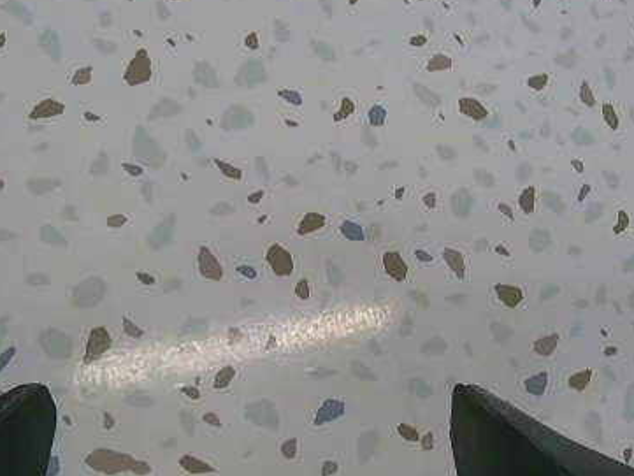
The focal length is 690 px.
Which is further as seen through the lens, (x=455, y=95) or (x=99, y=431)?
(x=455, y=95)

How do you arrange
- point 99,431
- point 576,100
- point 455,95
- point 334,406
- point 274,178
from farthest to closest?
point 576,100, point 455,95, point 274,178, point 334,406, point 99,431

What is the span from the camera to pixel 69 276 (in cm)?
34.9

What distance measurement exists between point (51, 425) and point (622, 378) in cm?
39.1

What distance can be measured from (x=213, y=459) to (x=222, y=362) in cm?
5.0

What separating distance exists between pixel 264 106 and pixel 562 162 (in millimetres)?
210

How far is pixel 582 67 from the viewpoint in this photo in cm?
51.1

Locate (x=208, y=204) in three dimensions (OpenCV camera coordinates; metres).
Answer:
(-0.062, -0.018, 0.386)

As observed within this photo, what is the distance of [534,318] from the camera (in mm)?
430

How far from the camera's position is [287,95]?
0.43 meters

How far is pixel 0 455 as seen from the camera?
11.5 centimetres

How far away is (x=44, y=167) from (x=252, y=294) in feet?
0.43

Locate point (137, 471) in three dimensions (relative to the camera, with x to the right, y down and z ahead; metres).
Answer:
(-0.089, 0.116, 0.328)

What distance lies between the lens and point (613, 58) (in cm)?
52.4

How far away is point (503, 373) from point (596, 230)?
0.13m

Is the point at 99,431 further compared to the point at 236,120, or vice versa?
the point at 236,120

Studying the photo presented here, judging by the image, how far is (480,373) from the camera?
1.332 ft

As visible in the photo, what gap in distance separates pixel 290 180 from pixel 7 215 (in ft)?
0.52

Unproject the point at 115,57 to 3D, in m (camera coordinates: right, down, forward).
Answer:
(-0.117, -0.104, 0.398)

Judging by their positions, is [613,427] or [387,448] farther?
[613,427]

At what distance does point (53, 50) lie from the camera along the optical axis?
38.7 cm

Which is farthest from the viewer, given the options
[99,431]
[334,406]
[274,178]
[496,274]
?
[496,274]

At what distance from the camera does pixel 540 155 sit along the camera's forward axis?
1.551 feet
